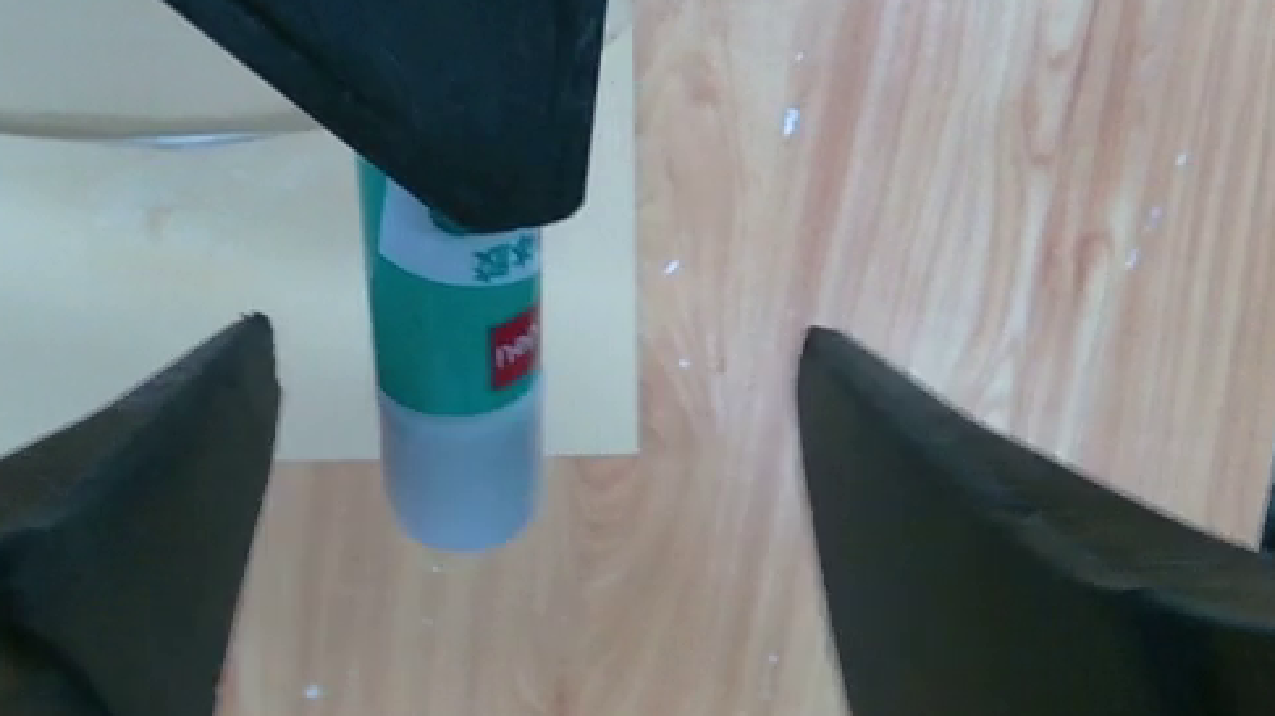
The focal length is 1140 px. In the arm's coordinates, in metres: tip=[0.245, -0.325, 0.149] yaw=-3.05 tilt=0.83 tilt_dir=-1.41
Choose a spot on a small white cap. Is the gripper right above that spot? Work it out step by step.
Small white cap: pixel (460, 462)
Spot straight below the gripper: (537, 350)
Gap right in the image ≈ -0.007 m
Gap up in the image ≈ -0.008 m
Image right, in the arm's axes = (cos(yaw), sin(yaw)) = (cos(-3.05), sin(-3.05)) = (-0.996, -0.091)
Image up, in the arm's axes = (-sin(yaw), cos(yaw)) = (0.091, -0.996)
Move = gap right · image right + gap up · image up = -0.007 · (-0.996, -0.091) + (-0.008) · (0.091, -0.996) = (0.006, 0.009) m
New position = tip + move = (0.245, -0.325) + (0.006, 0.009) = (0.251, -0.316) m
Length of the move = √(0.006² + 0.009²) = 0.011 m
Lined up (within 0.02 m)? 0.011 < 0.02, so yes
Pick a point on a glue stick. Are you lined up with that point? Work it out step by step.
Glue stick: pixel (455, 284)
Spot straight below the gripper: (537, 350)
Gap right in the image ≈ -0.007 m
Gap up in the image ≈ 0.013 m
Image right, in the arm's axes = (cos(yaw), sin(yaw)) = (cos(-3.05), sin(-3.05)) = (-0.996, -0.091)
Image up, in the arm's axes = (-sin(yaw), cos(yaw)) = (0.091, -0.996)
Move = gap right · image right + gap up · image up = -0.007 · (-0.996, -0.091) + 0.013 · (0.091, -0.996) = (0.008, -0.012) m
New position = tip + move = (0.245, -0.325) + (0.008, -0.012) = (0.253, -0.337) m
Length of the move = √(0.008² + (-0.012)²) = 0.014 m
Lined up (within 0.02 m)? 0.014 < 0.02, so yes
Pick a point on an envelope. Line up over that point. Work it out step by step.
Envelope: pixel (59, 195)
Spot straight below the gripper: (537, 350)
Gap right in the image ≈ -0.130 m
Gap up in the image ≈ 0.013 m
Image right, in the arm's axes = (cos(yaw), sin(yaw)) = (cos(-3.05), sin(-3.05)) = (-0.996, -0.091)
Image up, in the arm's axes = (-sin(yaw), cos(yaw)) = (0.091, -0.996)
Move = gap right · image right + gap up · image up = -0.130 · (-0.996, -0.091) + 0.013 · (0.091, -0.996) = (0.131, -0.001) m
New position = tip + move = (0.245, -0.325) + (0.131, -0.001) = (0.376, -0.326) m
Length of the move = √(0.131² + (-0.001)²) = 0.131 m
Already lined up (within 0.02 m)? 0.131 ≥ 0.02, so no
